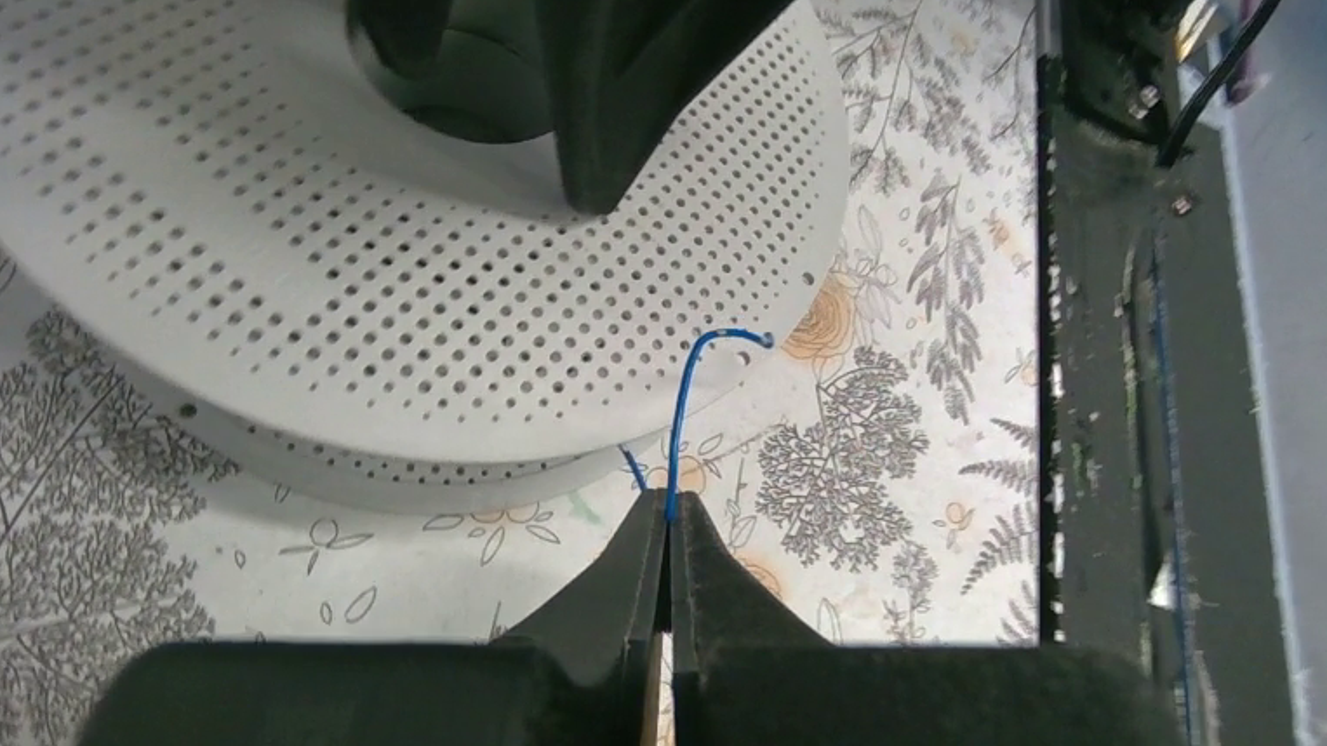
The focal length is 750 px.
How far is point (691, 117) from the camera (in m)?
0.19
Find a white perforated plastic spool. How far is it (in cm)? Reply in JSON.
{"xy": [343, 279], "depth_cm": 14.4}
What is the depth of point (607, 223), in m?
0.17
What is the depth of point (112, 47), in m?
0.14
